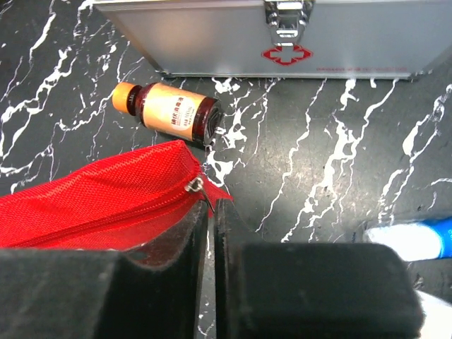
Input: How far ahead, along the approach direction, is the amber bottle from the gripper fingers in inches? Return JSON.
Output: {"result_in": 4.2}
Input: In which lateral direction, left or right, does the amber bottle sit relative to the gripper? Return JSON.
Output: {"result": "left"}
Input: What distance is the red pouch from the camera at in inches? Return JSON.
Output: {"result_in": 6.0}
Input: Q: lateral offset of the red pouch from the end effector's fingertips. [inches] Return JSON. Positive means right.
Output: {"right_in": -2.1}
